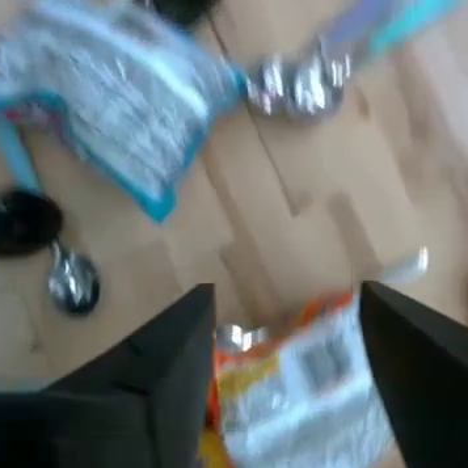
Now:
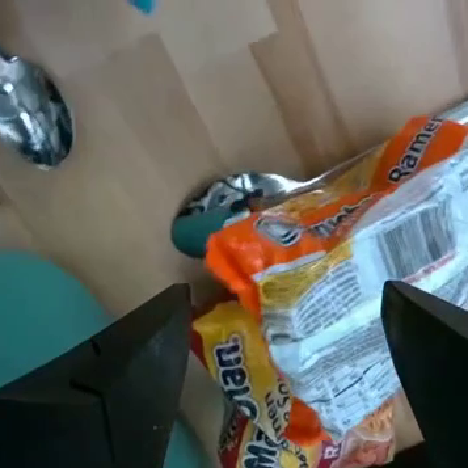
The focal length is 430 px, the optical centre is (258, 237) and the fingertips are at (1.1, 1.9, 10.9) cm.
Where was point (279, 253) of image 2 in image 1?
[230, 360]
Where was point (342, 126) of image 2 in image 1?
[277, 296]
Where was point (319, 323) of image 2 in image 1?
[259, 419]
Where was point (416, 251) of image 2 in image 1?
[325, 367]
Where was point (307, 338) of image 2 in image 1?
[252, 428]
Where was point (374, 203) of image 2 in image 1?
[296, 335]
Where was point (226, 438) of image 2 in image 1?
out of view
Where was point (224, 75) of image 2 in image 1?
[201, 264]
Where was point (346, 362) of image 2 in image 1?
[283, 458]
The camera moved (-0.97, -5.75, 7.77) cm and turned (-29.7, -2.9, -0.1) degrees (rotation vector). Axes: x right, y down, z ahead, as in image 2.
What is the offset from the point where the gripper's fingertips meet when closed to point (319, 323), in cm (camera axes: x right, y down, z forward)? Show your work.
Match in image 1: (259, 419)
Lens distortion: small
Corrected for the turn = (259, 419) rotated by (29.7, 2.9, 0.1) degrees = (280, 186)
Parallax in y = 186 - 323 = -137 px
Pixels from centre = 186 - 237 = -51 px
Depth = (focal length × move down - pixels from centre × move ahead) / parallax = (430 × (-5.75) - (-51) × 7.77) / (-137) = (-2472.5 - (-396.27)) / (-137) = -2076.23 / (-137) = 15.2 cm
Right of the camera = (x - centre x) × depth / focal length = (319 - 258) × 15.2 / 430 = 2.2 cm
Down from the camera = (y - centre y) × depth / focal length = (323 - 237) × 15.2 / 430 = 3.0 cm
From the fingertips = (right, down, depth) - fingertips = (2.2, 3.0, 15.2) - (1.1, 1.9, 10.9) = (1.1, 1.1, 4.3) cm
If I closed now, would that point be between the fingertips? no
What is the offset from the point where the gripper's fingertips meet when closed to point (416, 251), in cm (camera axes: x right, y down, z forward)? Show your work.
Match in image 1: (325, 367)
Lens distortion: small
Corrected for the turn = (325, 367) rotated by (29.7, 2.9, 0.1) degrees = (346, 139)
Parallax in y = 139 - 251 = -112 px
Pixels from centre = 139 - 237 = -98 px
Depth = (focal length × move down - pixels from centre × move ahead) / parallax = (430 × (-5.75) - (-98) × 7.77) / (-112) = (-2472.5 - (-761.46)) / (-112) = -1711.04 / (-112) = 15.3 cm
Right of the camera = (x - centre x) × depth / focal length = (416 - 258) × 15.3 / 430 = 5.6 cm
Down from the camera = (y - centre y) × depth / focal length = (251 - 237) × 15.3 / 430 = 0.5 cm
From the fingertips = (right, down, depth) - fingertips = (5.6, 0.5, 15.3) - (1.1, 1.9, 10.9) = (4.5, -1.4, 4.4) cm
If I closed now, would that point be between the fingertips? no
